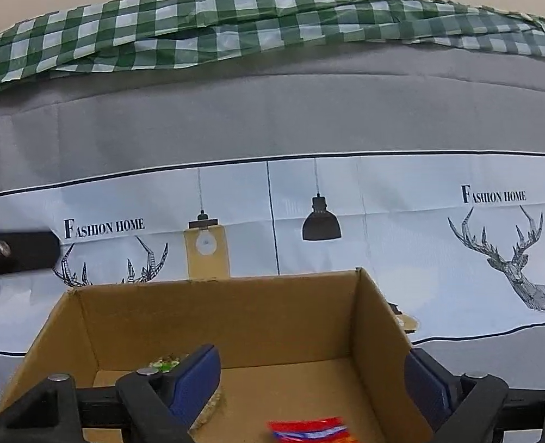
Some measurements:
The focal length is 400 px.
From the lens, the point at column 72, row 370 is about 32 cm away.
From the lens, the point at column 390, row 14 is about 57 cm away.
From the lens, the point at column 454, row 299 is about 51 cm away.
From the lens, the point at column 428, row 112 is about 60 cm away.
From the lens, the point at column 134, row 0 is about 57 cm away.
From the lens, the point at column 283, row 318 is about 37 cm away.
